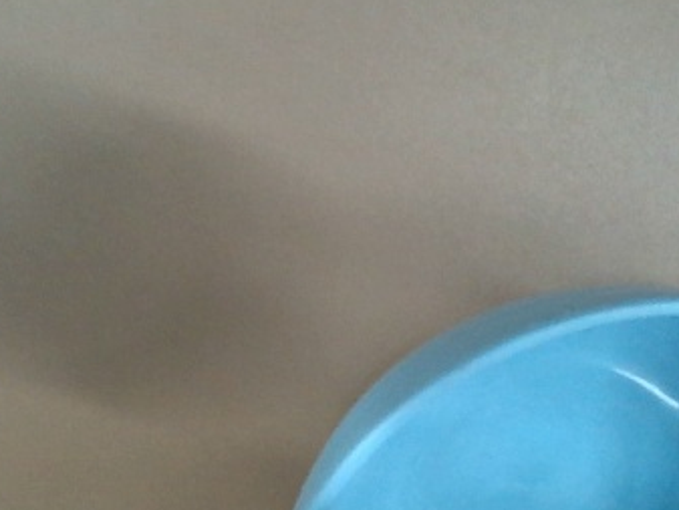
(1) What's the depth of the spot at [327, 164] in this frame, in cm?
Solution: 36 cm
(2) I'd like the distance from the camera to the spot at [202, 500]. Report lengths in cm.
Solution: 40 cm
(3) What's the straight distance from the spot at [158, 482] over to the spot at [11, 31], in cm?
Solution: 22 cm
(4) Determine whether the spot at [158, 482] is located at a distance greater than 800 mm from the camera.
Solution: nope
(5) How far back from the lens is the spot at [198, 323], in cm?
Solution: 38 cm
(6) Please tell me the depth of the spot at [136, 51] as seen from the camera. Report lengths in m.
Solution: 0.34 m
